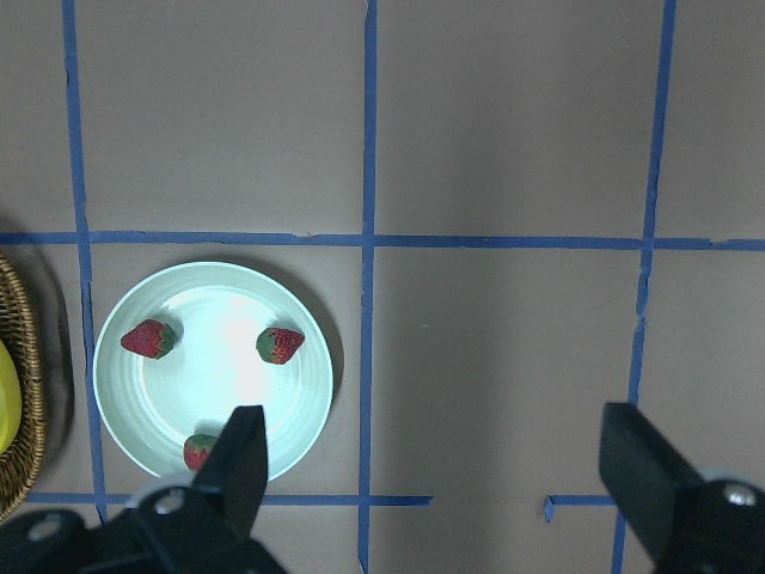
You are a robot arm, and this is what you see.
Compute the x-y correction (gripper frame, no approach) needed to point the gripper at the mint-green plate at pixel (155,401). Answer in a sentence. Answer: To line the gripper up with the mint-green plate at pixel (155,401) in its own frame, it should move 0.223 m to the left and 0.127 m down.
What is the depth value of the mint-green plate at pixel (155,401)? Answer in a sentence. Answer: The mint-green plate is at a depth of 0.484 m.
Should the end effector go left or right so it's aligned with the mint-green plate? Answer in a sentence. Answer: With respect to the fingers, the mint-green plate is located on the left.
